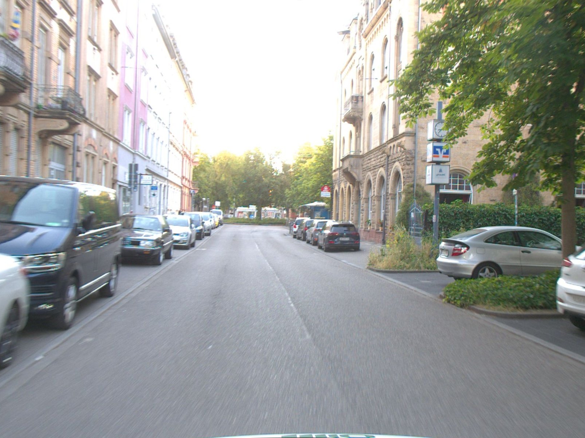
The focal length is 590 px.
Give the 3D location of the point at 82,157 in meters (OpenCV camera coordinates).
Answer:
(-9.03, -2.51, 25.49)

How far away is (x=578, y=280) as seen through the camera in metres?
8.30

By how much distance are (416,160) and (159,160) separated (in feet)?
90.4

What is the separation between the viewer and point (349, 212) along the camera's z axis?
4450 cm

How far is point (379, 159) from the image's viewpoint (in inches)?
1355

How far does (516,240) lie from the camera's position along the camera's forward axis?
45.2 feet

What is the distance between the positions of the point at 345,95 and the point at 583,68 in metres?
38.0

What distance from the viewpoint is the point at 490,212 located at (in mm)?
25689

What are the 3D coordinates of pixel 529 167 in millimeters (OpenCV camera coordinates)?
(4693, -976, 11629)

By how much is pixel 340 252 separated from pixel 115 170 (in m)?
14.0

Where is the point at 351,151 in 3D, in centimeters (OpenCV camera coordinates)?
(441, -486, 4427)

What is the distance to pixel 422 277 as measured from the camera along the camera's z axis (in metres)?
16.2

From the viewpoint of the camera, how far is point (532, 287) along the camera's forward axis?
10630mm

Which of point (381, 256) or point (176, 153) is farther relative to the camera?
point (176, 153)

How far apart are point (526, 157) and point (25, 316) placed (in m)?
8.96

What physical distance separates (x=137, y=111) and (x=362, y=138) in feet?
48.7

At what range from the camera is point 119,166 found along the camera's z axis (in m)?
33.8

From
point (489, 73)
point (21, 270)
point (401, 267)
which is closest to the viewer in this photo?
point (21, 270)

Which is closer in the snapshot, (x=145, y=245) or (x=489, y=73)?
(x=489, y=73)

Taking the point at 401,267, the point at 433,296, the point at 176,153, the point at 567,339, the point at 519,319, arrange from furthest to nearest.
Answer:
the point at 176,153 → the point at 401,267 → the point at 433,296 → the point at 519,319 → the point at 567,339

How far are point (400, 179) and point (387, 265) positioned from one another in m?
13.4

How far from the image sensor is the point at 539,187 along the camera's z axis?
44.6 feet

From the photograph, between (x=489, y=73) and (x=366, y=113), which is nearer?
(x=489, y=73)
